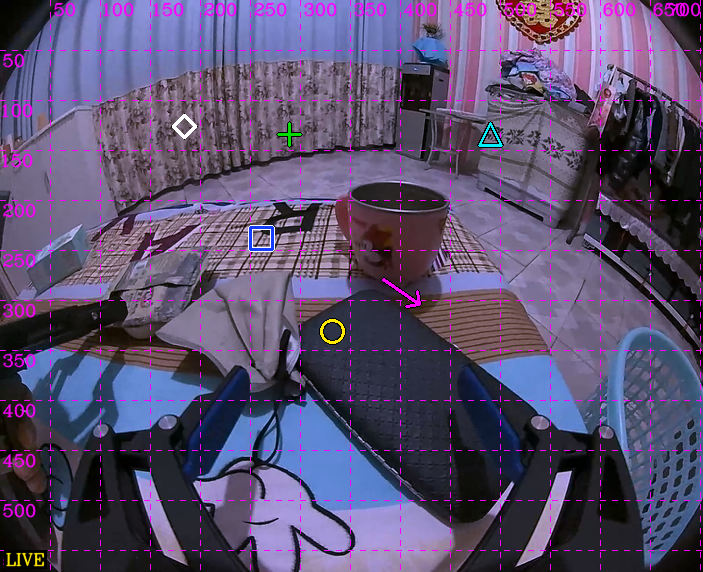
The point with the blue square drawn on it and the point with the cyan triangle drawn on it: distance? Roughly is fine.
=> ~2.03 metres
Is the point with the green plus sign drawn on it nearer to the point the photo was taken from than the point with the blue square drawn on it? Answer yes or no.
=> no
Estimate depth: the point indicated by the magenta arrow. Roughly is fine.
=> ~0.21 metres
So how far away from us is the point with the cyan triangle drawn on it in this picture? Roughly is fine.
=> ~1.58 metres
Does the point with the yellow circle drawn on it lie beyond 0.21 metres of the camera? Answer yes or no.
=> no
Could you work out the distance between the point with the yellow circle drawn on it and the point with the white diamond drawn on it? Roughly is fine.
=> ~2.26 metres
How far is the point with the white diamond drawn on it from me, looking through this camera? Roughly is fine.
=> ~1.51 metres
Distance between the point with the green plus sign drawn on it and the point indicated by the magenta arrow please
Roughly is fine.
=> ~2.44 metres
